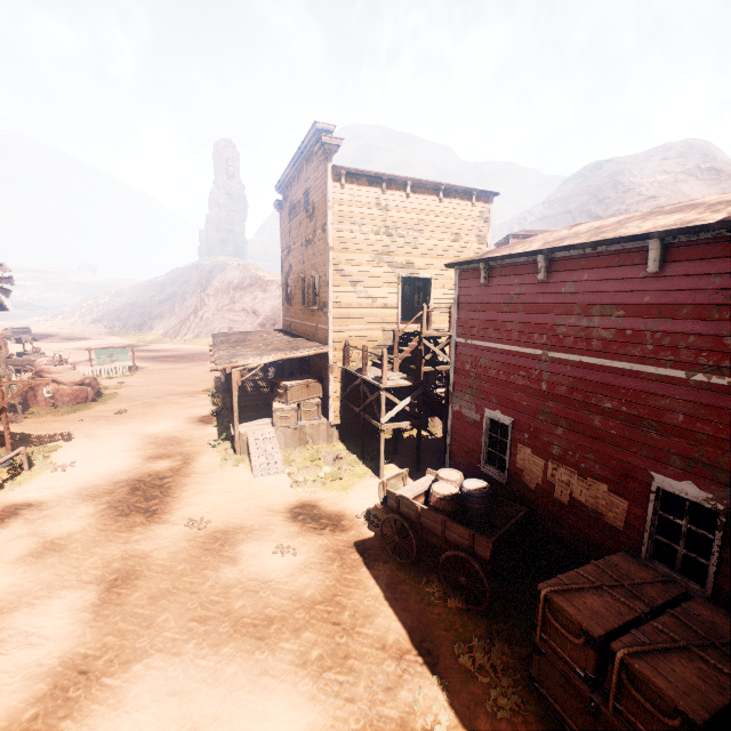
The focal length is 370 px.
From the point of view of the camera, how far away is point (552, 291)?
754 centimetres

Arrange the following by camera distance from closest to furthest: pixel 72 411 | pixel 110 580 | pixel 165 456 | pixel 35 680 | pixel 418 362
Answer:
pixel 35 680
pixel 110 580
pixel 418 362
pixel 165 456
pixel 72 411

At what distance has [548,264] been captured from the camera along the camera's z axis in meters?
7.59

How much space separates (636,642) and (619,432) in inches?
123

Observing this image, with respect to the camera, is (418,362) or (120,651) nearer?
(120,651)

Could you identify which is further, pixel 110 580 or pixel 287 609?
pixel 110 580

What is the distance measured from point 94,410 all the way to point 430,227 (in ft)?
66.4

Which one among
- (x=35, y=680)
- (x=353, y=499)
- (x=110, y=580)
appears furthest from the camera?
(x=353, y=499)

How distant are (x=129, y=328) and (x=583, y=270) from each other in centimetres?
7510

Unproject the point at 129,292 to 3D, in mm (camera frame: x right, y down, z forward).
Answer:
(-49165, -15118, 76188)

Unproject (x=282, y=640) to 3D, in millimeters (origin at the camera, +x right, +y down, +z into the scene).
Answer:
(-1502, 4982, 6629)

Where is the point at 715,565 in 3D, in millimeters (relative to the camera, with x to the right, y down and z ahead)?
(5055, 2894, 5277)

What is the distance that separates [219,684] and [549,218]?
9206 centimetres

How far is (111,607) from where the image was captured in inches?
288

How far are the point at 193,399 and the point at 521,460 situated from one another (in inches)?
795

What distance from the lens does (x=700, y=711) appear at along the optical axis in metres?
3.91

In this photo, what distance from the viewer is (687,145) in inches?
2825

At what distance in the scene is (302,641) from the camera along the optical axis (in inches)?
261

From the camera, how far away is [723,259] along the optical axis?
16.5 feet

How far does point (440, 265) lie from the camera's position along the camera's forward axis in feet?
54.7

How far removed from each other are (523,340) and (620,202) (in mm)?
79368

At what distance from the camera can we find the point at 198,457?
14328mm

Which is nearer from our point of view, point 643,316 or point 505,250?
point 643,316
